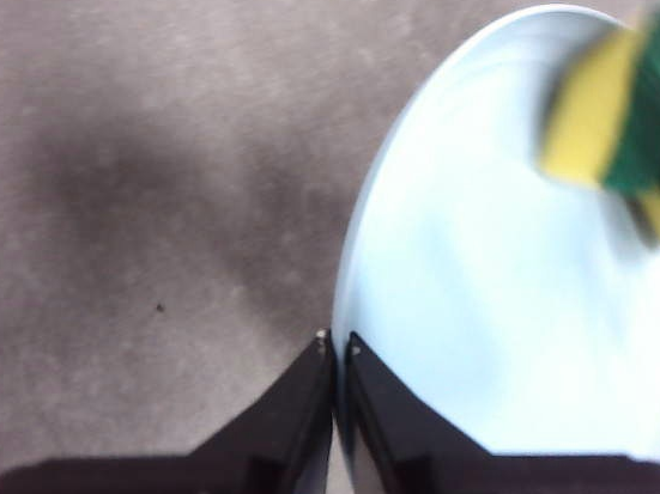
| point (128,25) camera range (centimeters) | 29.5 |
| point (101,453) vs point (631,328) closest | point (631,328) |
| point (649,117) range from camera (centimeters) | 17.7 |
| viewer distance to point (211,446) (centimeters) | 8.1 |
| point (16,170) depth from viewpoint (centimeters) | 25.6 |
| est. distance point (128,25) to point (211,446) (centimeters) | 27.7 |
